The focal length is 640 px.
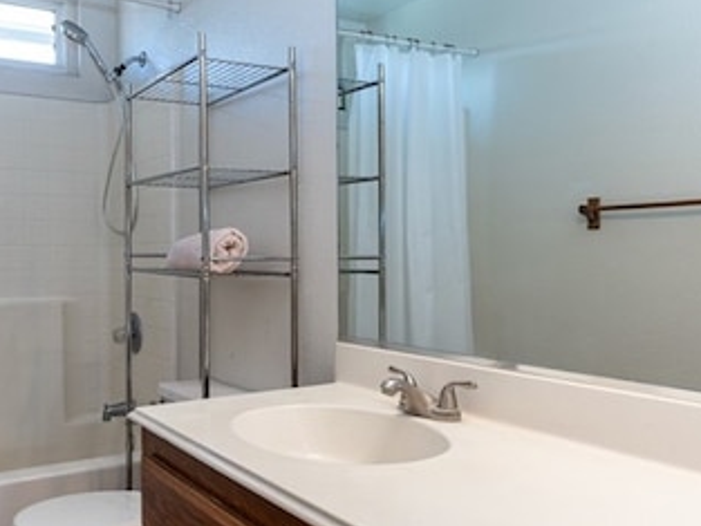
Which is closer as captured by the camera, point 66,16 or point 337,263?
point 337,263

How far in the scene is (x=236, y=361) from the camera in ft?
6.24

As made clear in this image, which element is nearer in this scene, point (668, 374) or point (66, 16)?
point (668, 374)

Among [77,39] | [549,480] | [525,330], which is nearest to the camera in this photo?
[549,480]

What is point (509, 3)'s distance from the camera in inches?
50.0

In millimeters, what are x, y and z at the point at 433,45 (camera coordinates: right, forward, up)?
(165, 1392, 458)

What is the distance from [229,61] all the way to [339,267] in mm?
741

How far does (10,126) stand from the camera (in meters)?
2.49

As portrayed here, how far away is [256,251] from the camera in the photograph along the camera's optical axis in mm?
1833

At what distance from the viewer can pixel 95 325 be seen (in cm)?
273

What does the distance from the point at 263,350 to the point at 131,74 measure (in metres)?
1.49

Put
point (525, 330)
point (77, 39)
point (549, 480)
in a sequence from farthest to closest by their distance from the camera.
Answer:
point (77, 39) → point (525, 330) → point (549, 480)

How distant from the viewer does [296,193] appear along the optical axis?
1.67 metres

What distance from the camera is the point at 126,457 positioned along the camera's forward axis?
2180 millimetres

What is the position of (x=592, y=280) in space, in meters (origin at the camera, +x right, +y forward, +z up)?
(0.39, 1.16, -0.03)

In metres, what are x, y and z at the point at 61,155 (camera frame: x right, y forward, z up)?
(-1.26, 2.63, 0.47)

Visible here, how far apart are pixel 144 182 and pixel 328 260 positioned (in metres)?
0.77

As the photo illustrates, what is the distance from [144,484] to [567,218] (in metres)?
0.94

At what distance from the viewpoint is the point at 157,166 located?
7.84 feet

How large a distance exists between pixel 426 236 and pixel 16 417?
6.56ft

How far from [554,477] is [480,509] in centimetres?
16

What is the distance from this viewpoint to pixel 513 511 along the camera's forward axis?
0.78 meters

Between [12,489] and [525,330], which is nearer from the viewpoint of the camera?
[525,330]
